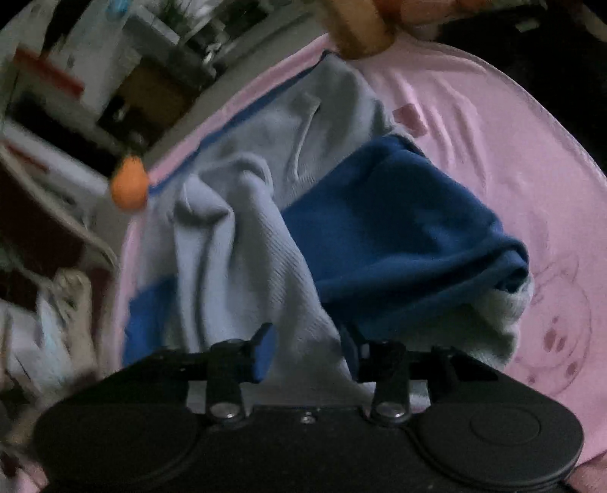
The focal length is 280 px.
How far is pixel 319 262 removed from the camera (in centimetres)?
21.3

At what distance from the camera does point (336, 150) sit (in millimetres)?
251

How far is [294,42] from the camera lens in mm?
1390

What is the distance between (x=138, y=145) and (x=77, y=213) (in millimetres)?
2099

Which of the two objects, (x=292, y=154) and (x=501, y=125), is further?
(x=292, y=154)

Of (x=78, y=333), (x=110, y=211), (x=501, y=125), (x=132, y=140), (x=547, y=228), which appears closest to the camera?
(x=547, y=228)

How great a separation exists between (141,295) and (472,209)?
387 mm

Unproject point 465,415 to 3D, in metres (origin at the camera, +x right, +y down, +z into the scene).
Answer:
(0.035, 0.035, 0.050)

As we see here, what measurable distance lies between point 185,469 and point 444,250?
0.16m

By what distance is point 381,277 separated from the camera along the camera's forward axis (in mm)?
169

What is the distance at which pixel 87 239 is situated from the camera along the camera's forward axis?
0.48 metres

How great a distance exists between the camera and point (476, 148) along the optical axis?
184mm

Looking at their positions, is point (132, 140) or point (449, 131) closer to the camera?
point (449, 131)

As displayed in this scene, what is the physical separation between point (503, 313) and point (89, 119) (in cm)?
330.8

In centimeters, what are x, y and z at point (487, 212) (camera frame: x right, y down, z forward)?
(10.8, -3.0, 14.5)

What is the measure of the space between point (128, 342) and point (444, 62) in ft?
1.73

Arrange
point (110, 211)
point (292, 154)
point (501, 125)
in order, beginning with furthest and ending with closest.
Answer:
point (110, 211) > point (292, 154) > point (501, 125)

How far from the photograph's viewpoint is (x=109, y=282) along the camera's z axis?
0.50 metres

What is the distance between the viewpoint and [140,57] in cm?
143.9

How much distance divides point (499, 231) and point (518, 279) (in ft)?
0.11

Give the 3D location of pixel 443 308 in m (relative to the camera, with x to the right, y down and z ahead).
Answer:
(0.075, 0.026, 0.143)

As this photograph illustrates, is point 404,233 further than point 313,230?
No

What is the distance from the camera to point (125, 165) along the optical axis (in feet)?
1.60
